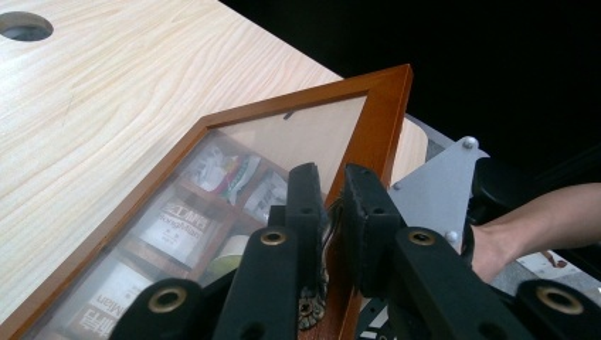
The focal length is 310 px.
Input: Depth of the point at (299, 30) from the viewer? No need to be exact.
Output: 87 cm.
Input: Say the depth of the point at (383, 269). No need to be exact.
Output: 8 cm.
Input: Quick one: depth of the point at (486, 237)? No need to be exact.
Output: 27 cm.
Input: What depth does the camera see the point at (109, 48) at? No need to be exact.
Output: 37 cm.
